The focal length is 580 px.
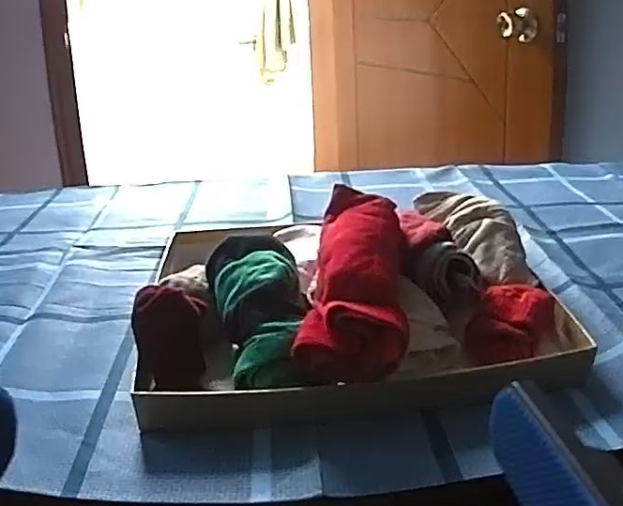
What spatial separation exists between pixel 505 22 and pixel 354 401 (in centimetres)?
86.3

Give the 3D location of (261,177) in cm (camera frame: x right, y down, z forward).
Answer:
(-7.0, -10.5, 80.0)

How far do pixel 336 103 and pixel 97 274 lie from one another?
1.235 meters

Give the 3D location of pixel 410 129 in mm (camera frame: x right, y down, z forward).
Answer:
(244, -299, 1372)

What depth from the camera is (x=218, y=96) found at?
2931mm

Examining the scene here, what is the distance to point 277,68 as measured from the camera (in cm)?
298.7

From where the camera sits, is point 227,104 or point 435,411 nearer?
point 435,411

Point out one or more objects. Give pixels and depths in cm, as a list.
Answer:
- green roll (259,306): 38.0 cm
- big red roll (357,297): 35.6 cm
- shallow tray-like drawer (362,397): 34.3 cm
- dark red roll (167,329): 37.7 cm

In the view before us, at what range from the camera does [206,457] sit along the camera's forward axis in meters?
0.321

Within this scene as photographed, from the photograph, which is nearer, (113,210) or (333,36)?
(113,210)

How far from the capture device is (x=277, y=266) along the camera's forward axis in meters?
0.406

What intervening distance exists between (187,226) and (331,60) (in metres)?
1.124

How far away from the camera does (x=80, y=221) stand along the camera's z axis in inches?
26.83

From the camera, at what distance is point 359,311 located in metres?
0.336

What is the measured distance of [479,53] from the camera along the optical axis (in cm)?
110.0

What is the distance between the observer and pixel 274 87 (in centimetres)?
300.4

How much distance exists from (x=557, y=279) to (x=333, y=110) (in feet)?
4.195

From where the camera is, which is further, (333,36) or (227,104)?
(227,104)
